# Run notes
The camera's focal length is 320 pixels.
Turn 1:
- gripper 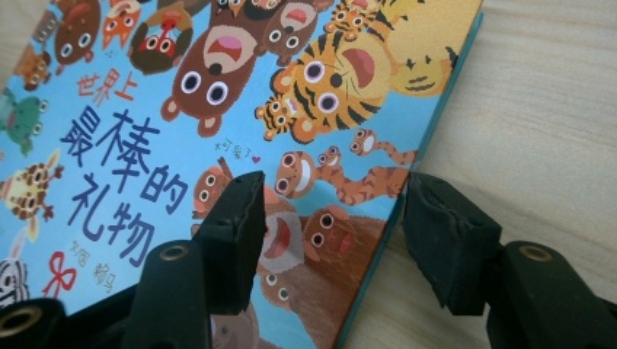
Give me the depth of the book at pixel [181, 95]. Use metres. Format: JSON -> {"value_m": 0.149}
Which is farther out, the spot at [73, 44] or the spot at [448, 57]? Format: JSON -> {"value": "spot at [73, 44]"}
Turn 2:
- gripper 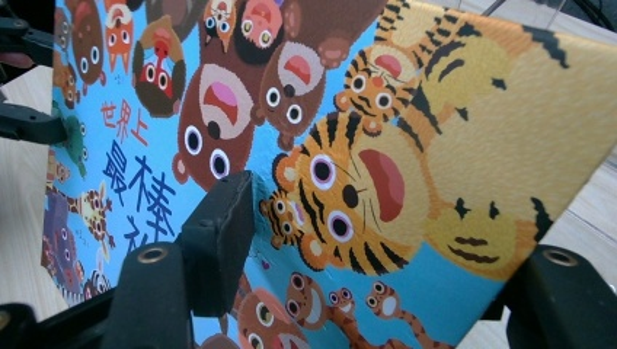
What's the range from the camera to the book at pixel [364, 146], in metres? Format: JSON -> {"value_m": 0.076}
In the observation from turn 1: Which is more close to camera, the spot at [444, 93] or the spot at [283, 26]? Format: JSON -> {"value": "spot at [444, 93]"}
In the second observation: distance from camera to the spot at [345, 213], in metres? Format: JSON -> {"value_m": 0.081}
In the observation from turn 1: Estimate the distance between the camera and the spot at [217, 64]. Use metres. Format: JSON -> {"value_m": 0.145}
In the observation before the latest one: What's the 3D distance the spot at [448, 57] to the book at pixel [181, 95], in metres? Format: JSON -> {"value_m": 0.116}
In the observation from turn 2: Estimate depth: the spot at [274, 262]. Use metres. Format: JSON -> {"value_m": 0.098}
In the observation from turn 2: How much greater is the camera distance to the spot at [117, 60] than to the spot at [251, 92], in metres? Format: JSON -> {"value_m": 0.060}
